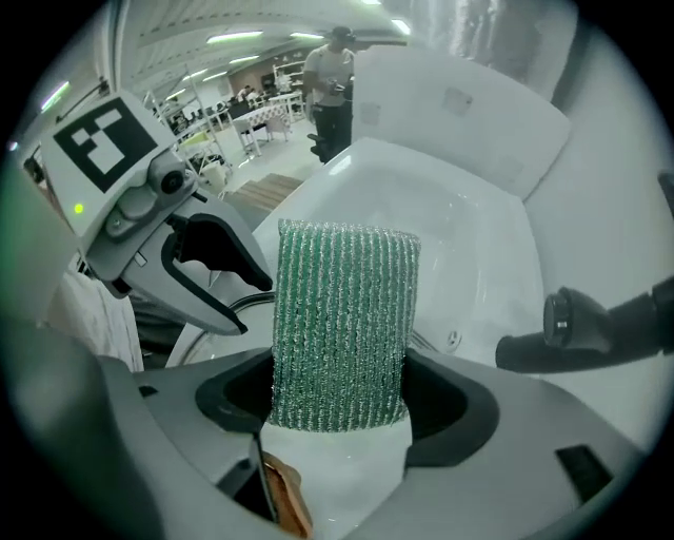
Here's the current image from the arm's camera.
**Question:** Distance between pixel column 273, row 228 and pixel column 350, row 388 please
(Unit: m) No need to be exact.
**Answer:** The distance from pixel column 273, row 228 to pixel column 350, row 388 is 0.20 meters.

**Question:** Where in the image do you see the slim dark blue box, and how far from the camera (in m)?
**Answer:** I don't see any slim dark blue box in this image.

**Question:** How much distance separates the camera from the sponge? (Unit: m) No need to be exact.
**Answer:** From where the picture was taken, the sponge is about 0.07 meters away.

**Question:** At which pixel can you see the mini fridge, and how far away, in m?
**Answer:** I'd need a view that shows the mini fridge, and this one doesn't.

